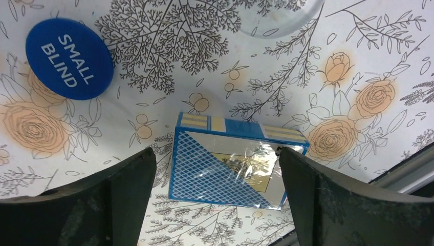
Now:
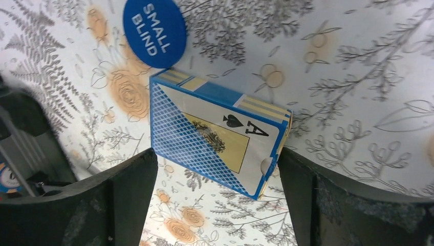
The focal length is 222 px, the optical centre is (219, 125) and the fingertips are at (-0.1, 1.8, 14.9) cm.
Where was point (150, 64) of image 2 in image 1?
[65, 95]
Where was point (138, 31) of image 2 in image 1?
[51, 61]
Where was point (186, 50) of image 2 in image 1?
[113, 81]
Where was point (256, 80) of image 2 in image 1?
[186, 106]
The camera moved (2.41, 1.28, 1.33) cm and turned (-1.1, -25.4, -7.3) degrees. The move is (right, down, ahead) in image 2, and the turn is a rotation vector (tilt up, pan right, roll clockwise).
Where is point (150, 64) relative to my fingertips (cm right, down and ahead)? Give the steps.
In image 1: (65, 95)
Lens distortion: small
With the camera's turn undone = (65, 95) rotated by (1.1, 25.4, 7.3) degrees = (186, 85)
Disparity in x = 186 − 150 = 36 px
Pixels from centre = 186 − 219 = -33 px
Depth = (focal length × move right − pixels from centre × move ahead) / disparity = (222 × 2.41 − (-33) × 1.33) / 36 = (535.02 − (-43.89)) / 36 = 578.91 / 36 = 16.1 cm
Right of the camera = (x − centre x) × depth / focal length = (150 − 219) × 16.1 / 222 = -5.0 cm
Down from the camera = (y − centre y) × depth / focal length = (64 − 125) × 16.1 / 222 = -4.4 cm
From the fingertips = (right, down, depth) − fingertips = (-5.0, -4.4, 16.1) − (-0.1, 1.8, 14.9) = (-4.9, -6.2, 1.2) cm
Would closing now pinch that exact spot? no
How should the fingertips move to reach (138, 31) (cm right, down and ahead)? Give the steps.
In image 1: (51, 61)
Lens distortion: small
With the camera's turn undone = (51, 61) rotated by (1.1, 25.4, 7.3) degrees = (180, 57)
Disparity in x = 180 − 138 = 42 px
Pixels from centre = 180 − 219 = -39 px
Depth = (focal length × move right − pixels from centre × move ahead) / disparity = (222 × 2.41 − (-39) × 1.33) / 42 = (535.02 − (-51.87)) / 42 = 586.89 / 42 = 14.0 cm
Right of the camera = (x − centre x) × depth / focal length = (138 − 219) × 14.0 / 222 = -5.1 cm
Down from the camera = (y − centre y) × depth / focal length = (31 − 125) × 14.0 / 222 = -5.9 cm
From the fingertips = (right, down, depth) − fingertips = (-5.1, -5.9, 14.0) − (-0.1, 1.8, 14.9) = (-5.0, -7.7, -0.9) cm
Would closing now pinch that exact spot? no
